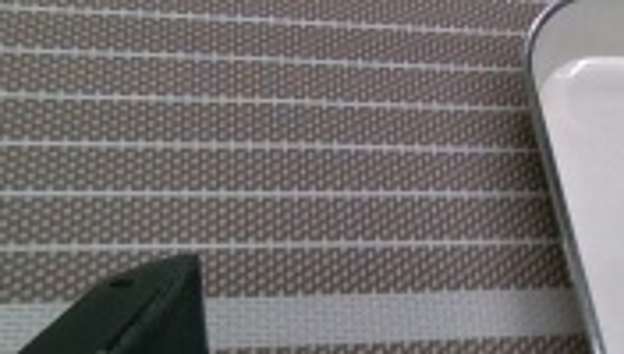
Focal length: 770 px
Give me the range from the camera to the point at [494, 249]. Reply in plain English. It's 0.173 m away.
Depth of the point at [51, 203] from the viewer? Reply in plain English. Somewhere near 0.173 m.
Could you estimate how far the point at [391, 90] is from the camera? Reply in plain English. Its depth is about 0.196 m.
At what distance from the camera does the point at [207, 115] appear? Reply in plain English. I'd say 0.188 m.
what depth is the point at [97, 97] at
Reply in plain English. Approximately 0.188 m.
